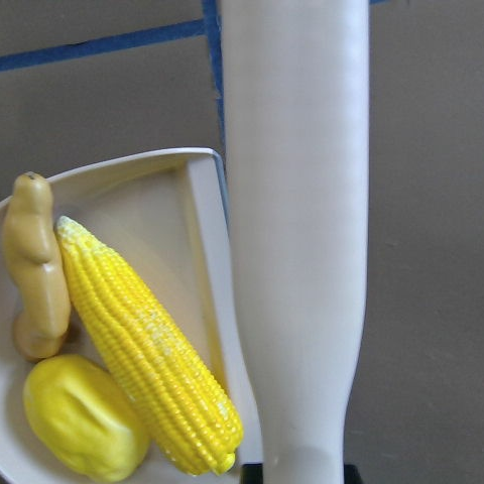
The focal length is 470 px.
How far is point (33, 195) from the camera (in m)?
0.27
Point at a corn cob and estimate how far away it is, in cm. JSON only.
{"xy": [188, 412], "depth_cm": 29.1}
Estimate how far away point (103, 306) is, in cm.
28.9
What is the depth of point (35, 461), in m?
0.31
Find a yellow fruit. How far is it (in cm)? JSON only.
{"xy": [80, 413], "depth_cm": 29.4}
